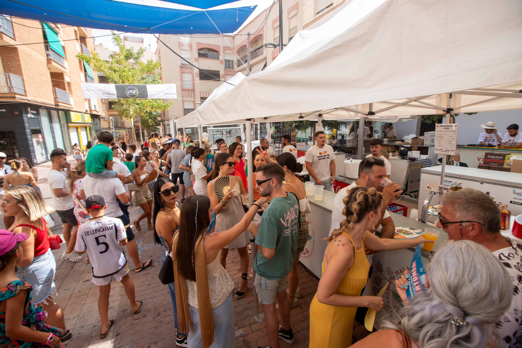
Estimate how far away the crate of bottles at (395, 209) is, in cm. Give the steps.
Edges: (387, 205), (407, 212)
Physical span ≈ 34.8 cm
Span in pixels = √((407 - 387)² + (212 - 205)²) = 21 px
Focal length ≈ 230 px
Distance from the camera = focal length · physical span / span in pixels = 230 · 34.8 / 21 = 381.1 cm
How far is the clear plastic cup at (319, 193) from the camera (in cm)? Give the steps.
Edges: (319, 184), (317, 200)
Physical span ≈ 27.1 cm
Span in pixels = √((319 - 317)² + (200 - 184)²) = 16 px
Distance from the camera = focal length · physical span / span in pixels = 230 · 27.1 / 16 = 389.6 cm
